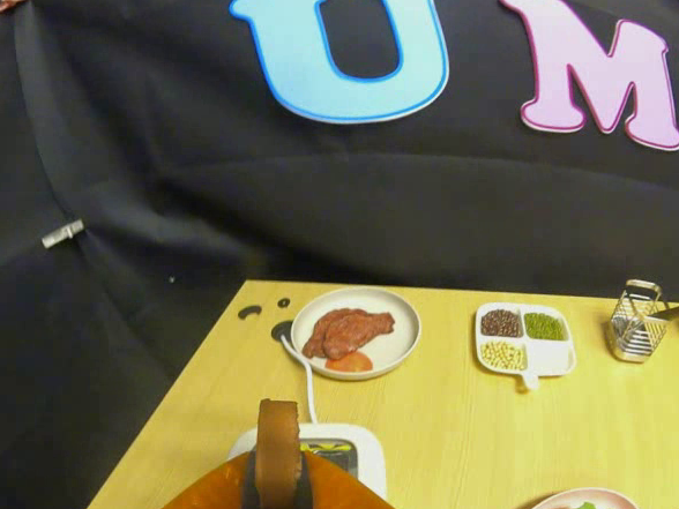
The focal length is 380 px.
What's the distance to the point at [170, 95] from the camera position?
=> Approximately 56.5 centimeters.
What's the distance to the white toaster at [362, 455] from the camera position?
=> Approximately 23.2 centimeters.
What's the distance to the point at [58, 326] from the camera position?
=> Approximately 58.0 centimeters.
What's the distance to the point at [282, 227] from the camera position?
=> Approximately 70.8 centimeters.
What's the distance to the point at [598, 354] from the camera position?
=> Approximately 46.5 centimeters.
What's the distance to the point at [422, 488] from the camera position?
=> Approximately 32.2 centimeters.
